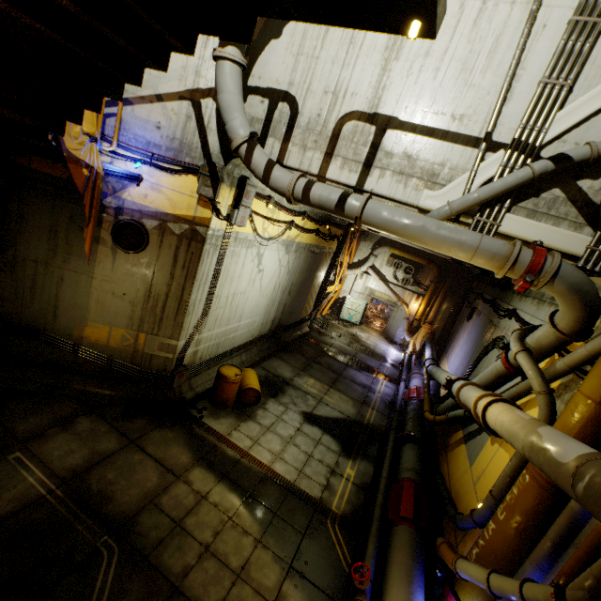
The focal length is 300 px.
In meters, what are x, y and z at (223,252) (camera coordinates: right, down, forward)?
(-2.16, -1.37, 8.50)

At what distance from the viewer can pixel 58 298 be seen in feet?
24.5

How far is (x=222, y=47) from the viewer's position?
5.52 m

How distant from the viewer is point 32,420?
22.9 ft

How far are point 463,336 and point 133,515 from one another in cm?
1460

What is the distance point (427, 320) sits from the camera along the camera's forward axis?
71.9 feet

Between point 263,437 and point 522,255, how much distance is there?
7891 millimetres

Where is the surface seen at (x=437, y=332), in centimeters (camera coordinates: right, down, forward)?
(1024, 243, 2252)

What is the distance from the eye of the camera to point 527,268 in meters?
4.58

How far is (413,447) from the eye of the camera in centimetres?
976

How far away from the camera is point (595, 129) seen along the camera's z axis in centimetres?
458

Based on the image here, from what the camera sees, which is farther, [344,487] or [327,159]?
[344,487]

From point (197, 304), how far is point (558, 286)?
7862 mm

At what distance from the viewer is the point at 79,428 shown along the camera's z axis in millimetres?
7176

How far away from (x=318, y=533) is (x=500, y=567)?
11.5 ft

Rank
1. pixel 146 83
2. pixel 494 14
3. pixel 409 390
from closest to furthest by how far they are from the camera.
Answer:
pixel 494 14 < pixel 146 83 < pixel 409 390

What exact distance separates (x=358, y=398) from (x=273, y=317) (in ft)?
17.1

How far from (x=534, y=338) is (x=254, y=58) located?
8105 millimetres

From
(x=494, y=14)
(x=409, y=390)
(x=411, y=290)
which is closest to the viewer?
(x=494, y=14)

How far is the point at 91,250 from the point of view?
657 centimetres

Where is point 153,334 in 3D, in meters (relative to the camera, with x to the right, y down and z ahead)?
(-4.02, 0.94, 8.22)

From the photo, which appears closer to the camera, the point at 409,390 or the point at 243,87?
the point at 243,87

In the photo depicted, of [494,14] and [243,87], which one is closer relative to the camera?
[494,14]
